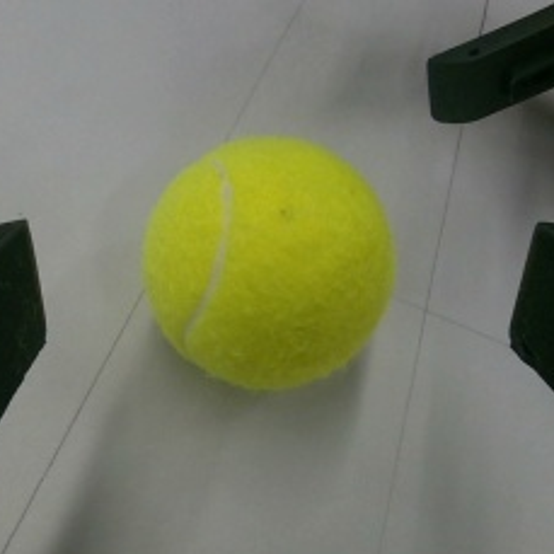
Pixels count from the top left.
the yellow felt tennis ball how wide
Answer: 0.06 metres.
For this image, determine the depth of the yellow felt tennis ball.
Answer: 0.11 metres.
